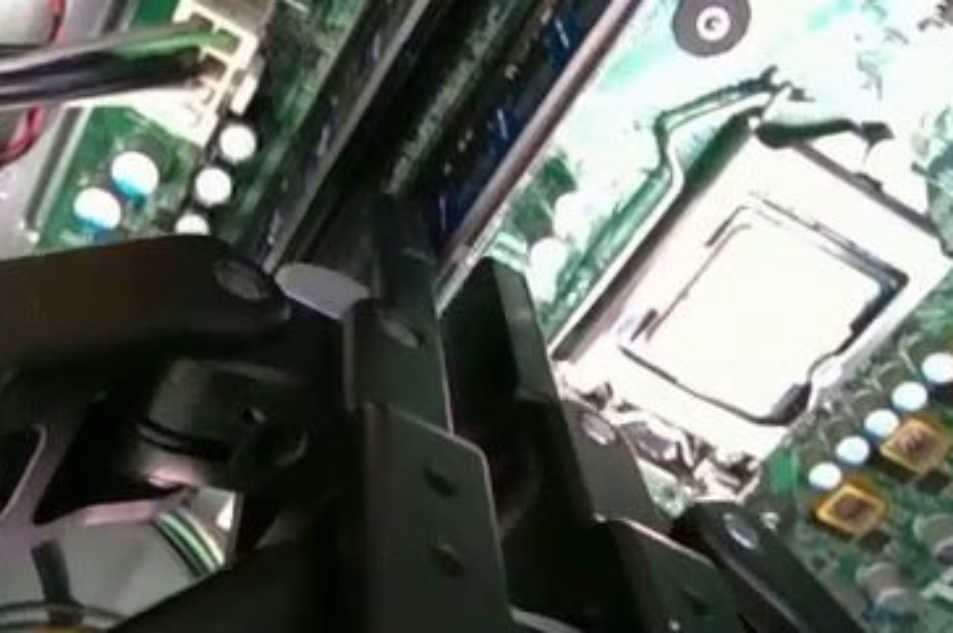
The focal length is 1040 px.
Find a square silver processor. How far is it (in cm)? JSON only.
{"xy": [786, 268], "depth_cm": 17.9}
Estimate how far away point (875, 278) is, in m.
0.179
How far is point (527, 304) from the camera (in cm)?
15.1
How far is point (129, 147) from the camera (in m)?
0.172
